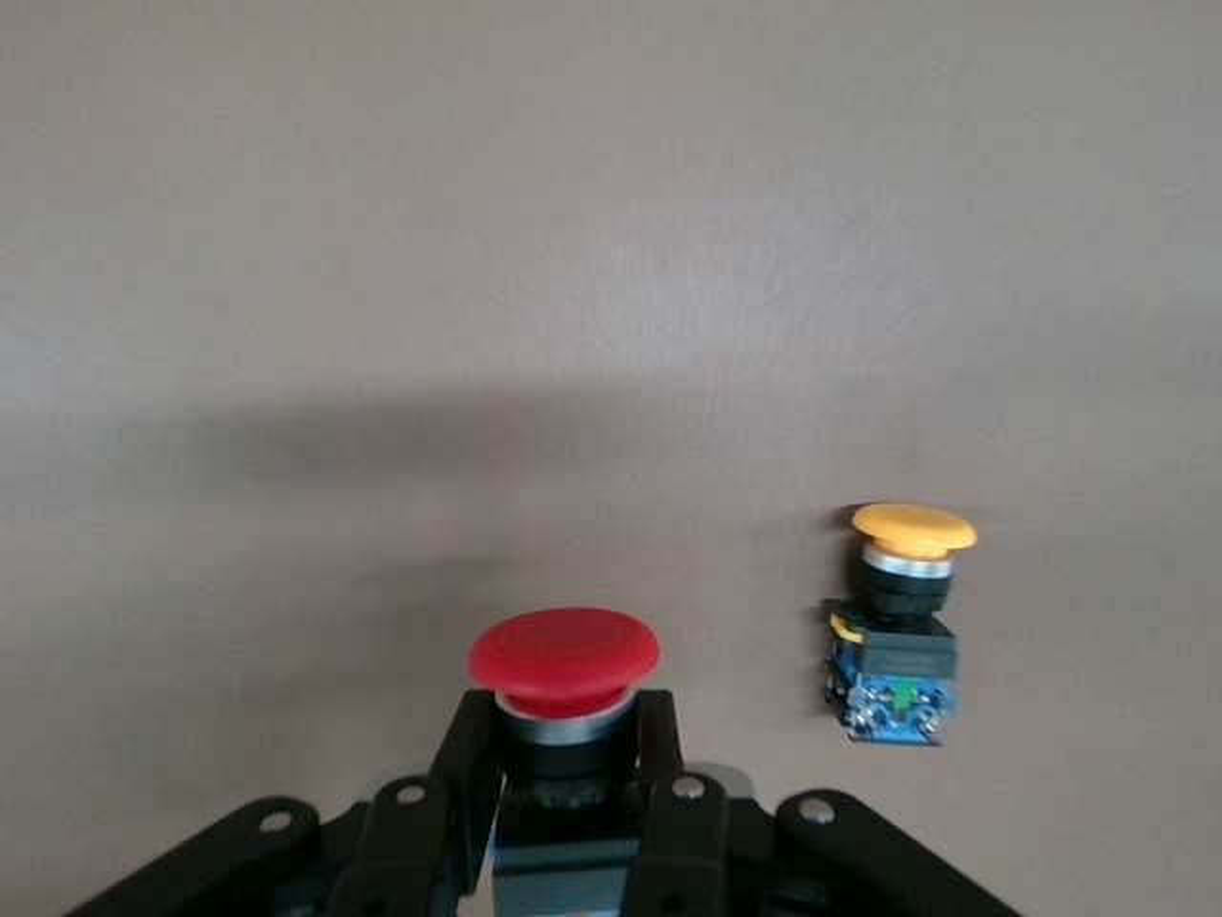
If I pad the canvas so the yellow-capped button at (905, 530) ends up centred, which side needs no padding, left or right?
left
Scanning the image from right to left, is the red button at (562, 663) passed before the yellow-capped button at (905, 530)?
no
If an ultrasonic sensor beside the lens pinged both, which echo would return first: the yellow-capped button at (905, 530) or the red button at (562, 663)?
the red button
